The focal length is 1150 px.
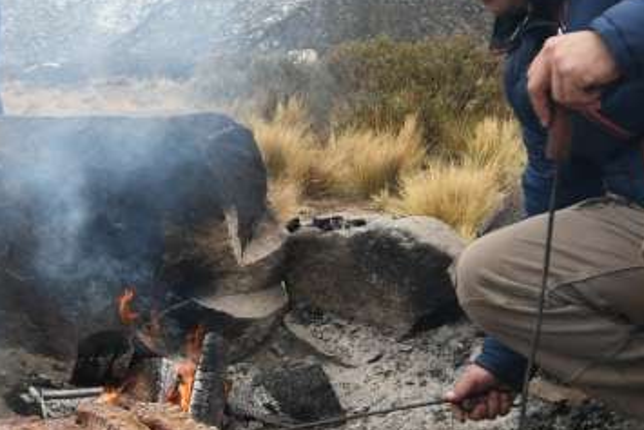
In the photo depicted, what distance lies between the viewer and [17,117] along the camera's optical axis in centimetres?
511

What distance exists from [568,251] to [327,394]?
5.43 feet

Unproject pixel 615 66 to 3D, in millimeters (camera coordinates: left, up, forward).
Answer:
(-661, 335, 2578)

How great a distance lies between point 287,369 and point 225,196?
97 cm

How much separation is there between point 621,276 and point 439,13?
24376 millimetres

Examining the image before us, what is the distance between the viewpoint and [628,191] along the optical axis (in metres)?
3.27

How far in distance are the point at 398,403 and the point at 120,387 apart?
114 cm

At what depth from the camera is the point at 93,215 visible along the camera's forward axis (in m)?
5.08

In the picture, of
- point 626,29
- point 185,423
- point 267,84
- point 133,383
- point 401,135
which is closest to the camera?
point 626,29

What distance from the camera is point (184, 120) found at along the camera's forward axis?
17.1ft

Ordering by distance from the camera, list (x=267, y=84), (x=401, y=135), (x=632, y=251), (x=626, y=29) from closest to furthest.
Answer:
(x=626, y=29) < (x=632, y=251) < (x=401, y=135) < (x=267, y=84)

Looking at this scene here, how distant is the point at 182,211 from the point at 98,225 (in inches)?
15.2

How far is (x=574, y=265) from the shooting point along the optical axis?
331cm

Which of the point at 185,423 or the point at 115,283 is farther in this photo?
the point at 115,283

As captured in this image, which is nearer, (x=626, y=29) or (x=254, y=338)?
(x=626, y=29)

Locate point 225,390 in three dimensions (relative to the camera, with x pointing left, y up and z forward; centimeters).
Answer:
(39, -71, 472)

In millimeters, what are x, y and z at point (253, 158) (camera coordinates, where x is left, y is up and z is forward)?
(326, 267, 5440)

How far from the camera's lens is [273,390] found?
15.2 feet

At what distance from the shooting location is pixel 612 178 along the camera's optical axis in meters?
3.32

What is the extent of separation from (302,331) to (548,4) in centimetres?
260

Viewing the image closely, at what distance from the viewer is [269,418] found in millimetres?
4594

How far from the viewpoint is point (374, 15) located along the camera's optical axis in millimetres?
26244

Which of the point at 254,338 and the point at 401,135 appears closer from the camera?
the point at 254,338
